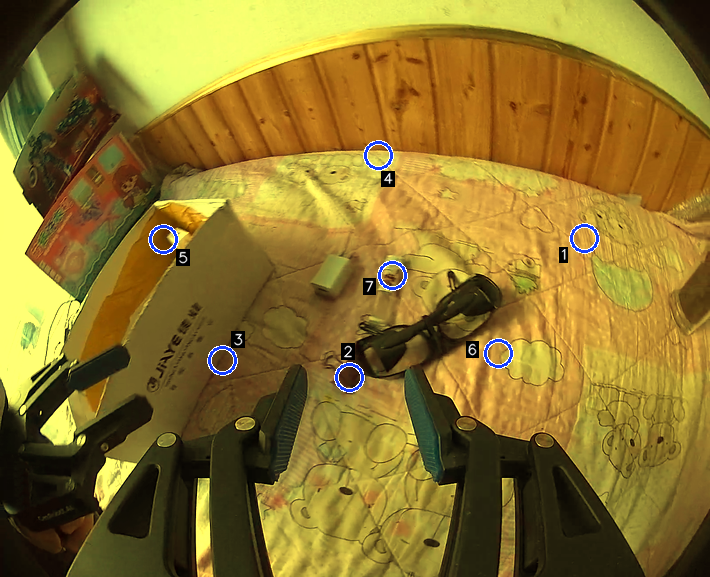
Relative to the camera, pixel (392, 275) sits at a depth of 0.285 m.
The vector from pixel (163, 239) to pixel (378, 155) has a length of 0.398 m.
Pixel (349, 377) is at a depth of 0.240 m.
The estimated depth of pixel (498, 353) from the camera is 0.223 m.
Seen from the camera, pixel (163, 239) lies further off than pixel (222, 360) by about 0.080 m.
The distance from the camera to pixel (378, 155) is 0.424 m.
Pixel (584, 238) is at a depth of 0.255 m.
